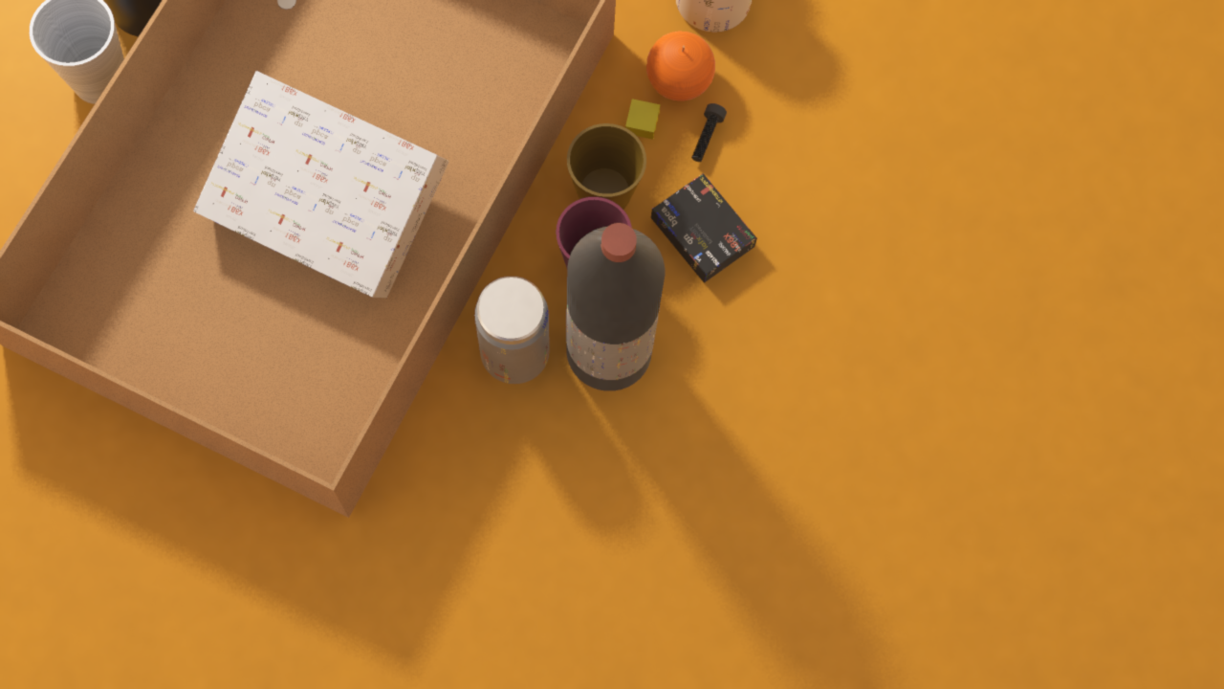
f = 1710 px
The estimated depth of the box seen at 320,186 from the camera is 1.71 m.
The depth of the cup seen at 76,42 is 1.80 m.
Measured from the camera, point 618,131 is 1.75 m away.
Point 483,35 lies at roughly 1.86 m from the camera.
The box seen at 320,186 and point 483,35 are 0.27 m apart.
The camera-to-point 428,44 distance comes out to 1.85 m.
